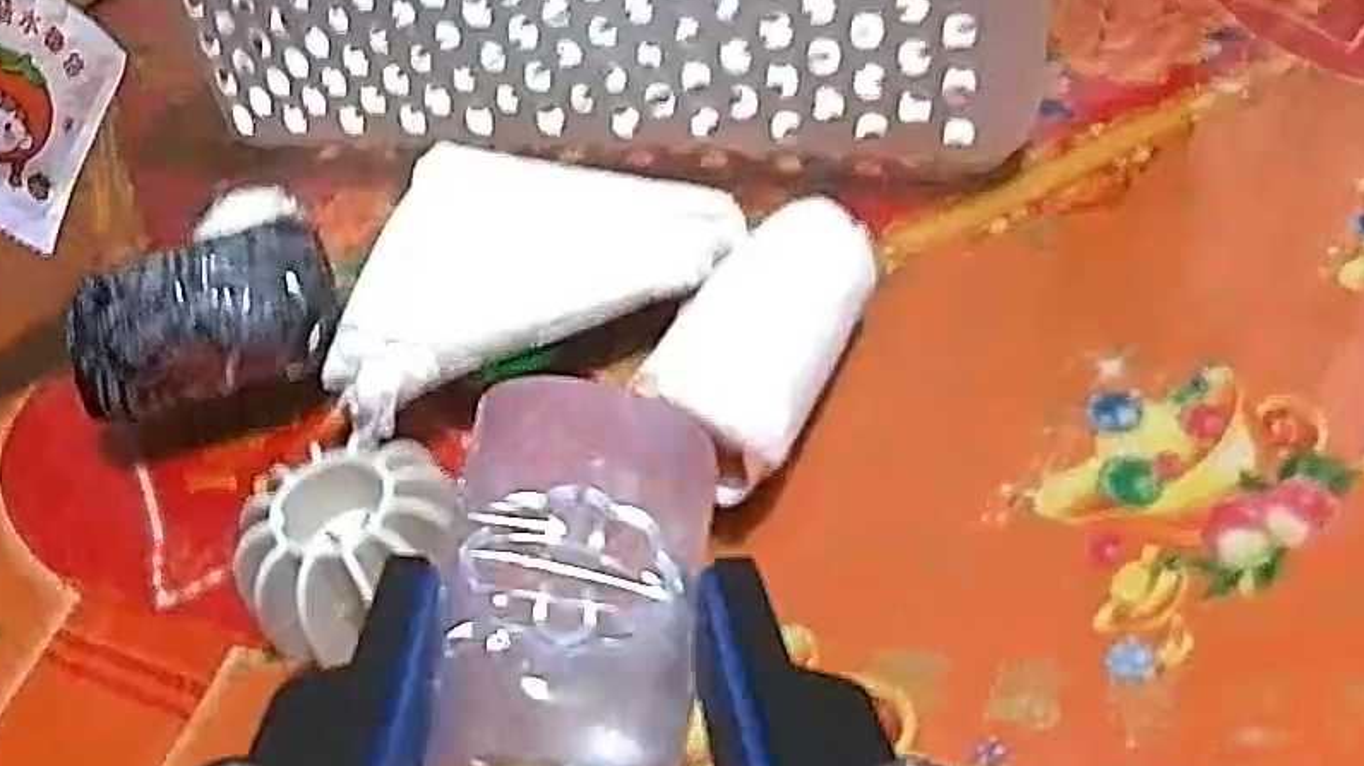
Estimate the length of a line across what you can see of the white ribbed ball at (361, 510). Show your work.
Real size ≈ 4.3 cm
Endpoints: (257, 625), (421, 445)
Size in the image = √((421 - 257)² + (625 - 445)²) = 244 px
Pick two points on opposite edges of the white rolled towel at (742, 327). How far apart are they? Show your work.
Real size ≈ 3.3 cm
Endpoints: (696, 294), (827, 388)
Size in the image = √((827 - 696)² + (388 - 294)²) = 161 px
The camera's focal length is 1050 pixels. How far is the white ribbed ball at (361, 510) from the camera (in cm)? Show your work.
Distance = focal length · real size / size in the image = 1050 · 4.3 / 244 = 18.5 cm
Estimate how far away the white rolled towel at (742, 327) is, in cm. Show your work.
Distance = focal length · real size / size in the image = 1050 · 3.3 / 161 = 21.5 cm
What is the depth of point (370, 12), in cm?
29.0
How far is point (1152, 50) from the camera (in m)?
0.32
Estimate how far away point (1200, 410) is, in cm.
19.7
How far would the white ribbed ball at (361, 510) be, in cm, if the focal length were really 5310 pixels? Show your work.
Distance = focal length · real size / size in the image = 5310 · 4.3 / 244 = 93.6 cm
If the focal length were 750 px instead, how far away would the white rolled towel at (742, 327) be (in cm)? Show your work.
Distance = focal length · real size / size in the image = 750 · 3.3 / 161 = 15.4 cm
